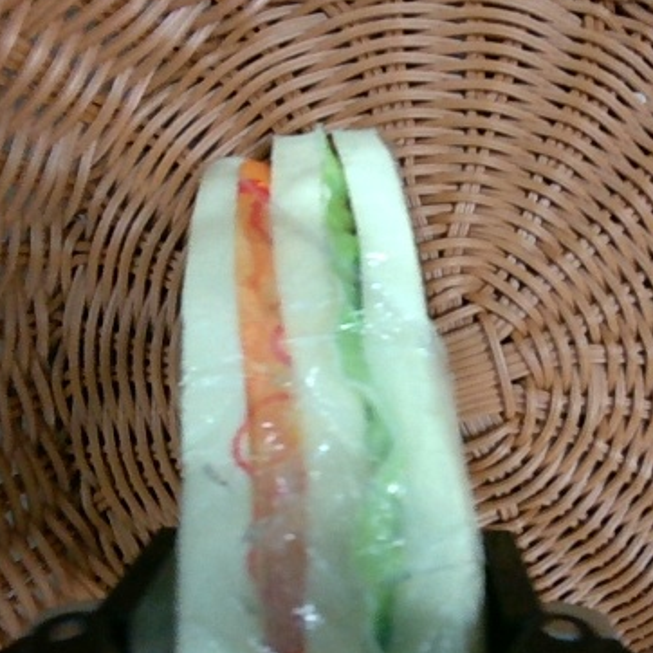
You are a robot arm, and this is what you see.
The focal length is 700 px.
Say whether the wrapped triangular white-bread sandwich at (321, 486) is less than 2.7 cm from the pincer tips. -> no
